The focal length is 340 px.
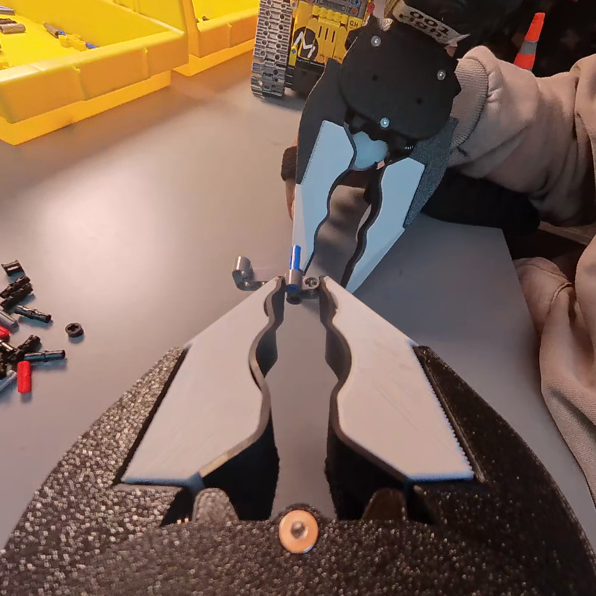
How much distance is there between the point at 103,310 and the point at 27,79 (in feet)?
0.576

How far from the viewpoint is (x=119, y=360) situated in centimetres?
18.1

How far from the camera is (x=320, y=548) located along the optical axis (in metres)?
0.049

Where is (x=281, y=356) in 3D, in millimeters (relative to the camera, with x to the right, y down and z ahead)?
(-10, 36, 202)

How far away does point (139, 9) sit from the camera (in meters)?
0.359

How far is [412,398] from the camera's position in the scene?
7.8 cm

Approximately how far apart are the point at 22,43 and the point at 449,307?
1.607ft

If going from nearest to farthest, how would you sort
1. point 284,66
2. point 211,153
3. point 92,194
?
1. point 92,194
2. point 211,153
3. point 284,66

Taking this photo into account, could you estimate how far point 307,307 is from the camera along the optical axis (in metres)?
0.231

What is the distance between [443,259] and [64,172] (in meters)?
0.312

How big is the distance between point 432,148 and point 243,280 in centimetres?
15.3

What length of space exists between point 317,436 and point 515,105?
0.327 metres

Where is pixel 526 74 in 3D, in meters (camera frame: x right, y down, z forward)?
(0.206, -0.199, 0.308)

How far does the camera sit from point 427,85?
208mm

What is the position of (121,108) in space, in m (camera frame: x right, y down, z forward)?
(-0.169, -0.180, 0.343)

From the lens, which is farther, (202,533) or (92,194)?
(92,194)

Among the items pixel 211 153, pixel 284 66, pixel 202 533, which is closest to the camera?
pixel 202 533

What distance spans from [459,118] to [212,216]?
0.737ft

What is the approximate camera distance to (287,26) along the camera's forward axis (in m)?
0.402

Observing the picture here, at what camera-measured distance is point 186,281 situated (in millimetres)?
224

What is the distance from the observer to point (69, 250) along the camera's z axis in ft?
0.726
